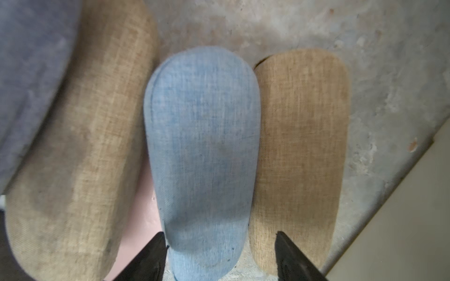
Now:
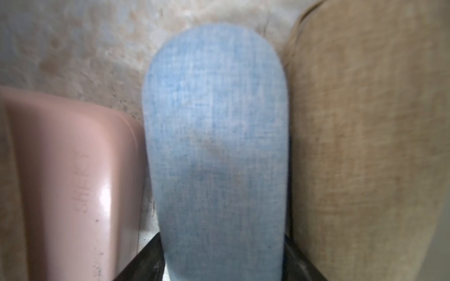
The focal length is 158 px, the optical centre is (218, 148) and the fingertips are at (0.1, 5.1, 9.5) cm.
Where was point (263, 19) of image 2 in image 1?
[295, 44]
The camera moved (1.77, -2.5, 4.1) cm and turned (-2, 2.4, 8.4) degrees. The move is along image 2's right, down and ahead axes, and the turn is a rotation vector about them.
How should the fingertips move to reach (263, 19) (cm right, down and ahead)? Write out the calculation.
Match in image 1: (295, 44)
Lens distortion: small
Corrected for the turn = (295, 44) rotated by (2, -2.4, -8.4) degrees = (272, 28)
Disparity in x = 272 - 263 = 9 px, too small to triangulate
Depth ≈ 8.3 cm
Right of the camera ≈ 2.4 cm
Down from the camera ≈ -6.4 cm
Offset = (right, down, depth) - fingertips = (2.4, -6.4, 8.3) - (0.1, 5.1, 9.5) = (2.3, -11.5, -1.2) cm
Would closing now pinch that exact spot? no
